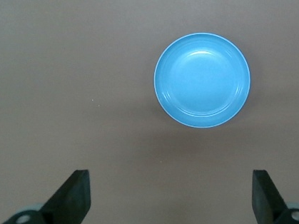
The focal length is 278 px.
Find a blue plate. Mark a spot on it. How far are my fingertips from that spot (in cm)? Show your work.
Where the fingertips would meet: pixel (172, 176), depth ~ 16.4 cm
Blue plate: pixel (203, 80), depth ~ 58.3 cm
Ahead = object depth - fingertip depth = 58.3 - 16.4 = 41.9 cm
Right of the fingertips ~ 3.9 cm
Down from the fingertips ~ -4.4 cm
Total distance = sqrt(ahead**2 + right**2 + down**2) = sqrt(41.9**2 + 3.9**2 + (-4.4)**2) = 42.3 cm
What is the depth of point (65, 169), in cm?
61.9
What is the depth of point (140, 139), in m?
0.608
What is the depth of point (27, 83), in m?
0.600
